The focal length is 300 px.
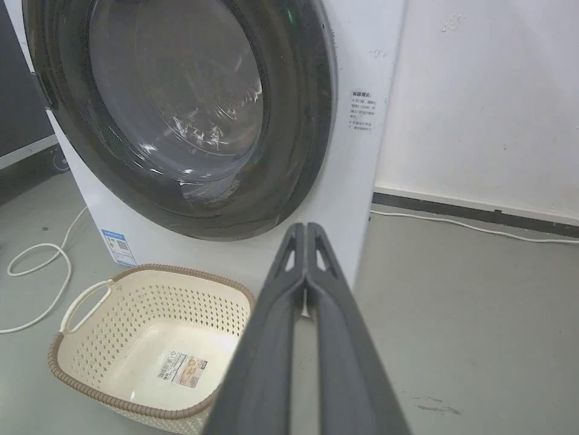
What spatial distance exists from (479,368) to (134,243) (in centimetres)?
78.7

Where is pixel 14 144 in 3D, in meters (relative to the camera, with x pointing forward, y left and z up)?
(1.033, 0.977, 0.258)

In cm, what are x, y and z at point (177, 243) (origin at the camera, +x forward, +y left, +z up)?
(63.6, 23.9, -5.6)

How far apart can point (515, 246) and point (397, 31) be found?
2.746ft

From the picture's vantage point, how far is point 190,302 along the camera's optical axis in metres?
0.623

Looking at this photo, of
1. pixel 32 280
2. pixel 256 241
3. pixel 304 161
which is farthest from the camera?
pixel 32 280

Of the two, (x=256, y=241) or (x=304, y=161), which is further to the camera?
(x=256, y=241)

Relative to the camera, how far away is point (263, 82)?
0.340 m

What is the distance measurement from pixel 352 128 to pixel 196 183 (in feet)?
0.896

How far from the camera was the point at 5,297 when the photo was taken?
0.727m

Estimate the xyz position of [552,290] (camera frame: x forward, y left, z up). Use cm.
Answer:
(71.4, -67.1, -18.6)

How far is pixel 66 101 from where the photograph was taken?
478 mm

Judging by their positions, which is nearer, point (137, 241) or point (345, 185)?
point (345, 185)

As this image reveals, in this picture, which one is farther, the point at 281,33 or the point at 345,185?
the point at 345,185

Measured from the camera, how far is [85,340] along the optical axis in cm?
51.6

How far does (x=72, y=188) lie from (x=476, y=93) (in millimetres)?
1426

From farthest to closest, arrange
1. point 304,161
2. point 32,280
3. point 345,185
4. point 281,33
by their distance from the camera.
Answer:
1. point 32,280
2. point 345,185
3. point 304,161
4. point 281,33

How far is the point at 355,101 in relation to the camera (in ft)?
1.163

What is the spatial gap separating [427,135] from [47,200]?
1.348 m

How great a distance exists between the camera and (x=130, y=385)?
551mm

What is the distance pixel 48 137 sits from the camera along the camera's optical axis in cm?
114.2

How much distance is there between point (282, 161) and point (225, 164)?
0.554 ft

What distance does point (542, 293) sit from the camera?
706 millimetres
